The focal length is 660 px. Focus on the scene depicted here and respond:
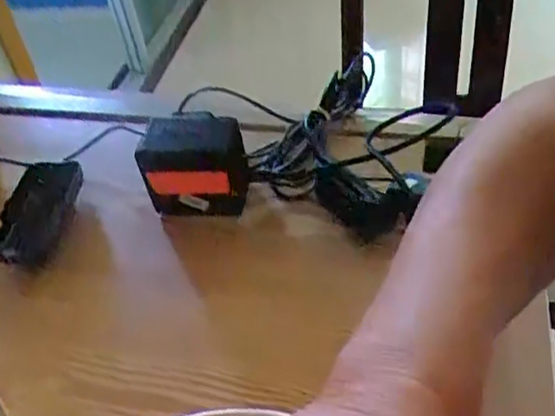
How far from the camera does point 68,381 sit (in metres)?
0.47

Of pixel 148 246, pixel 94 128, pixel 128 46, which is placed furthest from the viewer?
pixel 128 46

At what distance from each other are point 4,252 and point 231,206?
0.617ft

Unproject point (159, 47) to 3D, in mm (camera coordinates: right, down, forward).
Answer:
(-465, -631, 2619)

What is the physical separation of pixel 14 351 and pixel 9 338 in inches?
0.50

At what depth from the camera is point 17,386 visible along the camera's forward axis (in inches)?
18.27

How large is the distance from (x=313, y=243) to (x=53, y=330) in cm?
20.8

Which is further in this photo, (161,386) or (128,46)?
(128,46)

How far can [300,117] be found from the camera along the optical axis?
2.067ft

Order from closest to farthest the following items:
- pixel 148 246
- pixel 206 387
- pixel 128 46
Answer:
pixel 206 387
pixel 148 246
pixel 128 46

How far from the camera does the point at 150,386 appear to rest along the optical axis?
1.492 feet

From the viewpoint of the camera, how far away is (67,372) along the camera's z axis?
1.551 feet

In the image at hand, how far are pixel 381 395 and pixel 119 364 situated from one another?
294mm

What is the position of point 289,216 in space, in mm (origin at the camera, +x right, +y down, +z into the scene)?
(10, 7, 546)

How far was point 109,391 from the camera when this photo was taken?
45.8 centimetres

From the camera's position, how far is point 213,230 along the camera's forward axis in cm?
56.4

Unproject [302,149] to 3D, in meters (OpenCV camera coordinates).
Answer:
(0.023, -0.054, 0.610)

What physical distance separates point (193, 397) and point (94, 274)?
148 millimetres

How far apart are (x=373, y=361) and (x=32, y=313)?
34.6cm

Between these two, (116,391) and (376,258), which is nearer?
(116,391)

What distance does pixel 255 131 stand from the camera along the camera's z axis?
65.7 centimetres

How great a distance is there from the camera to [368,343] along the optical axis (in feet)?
0.85
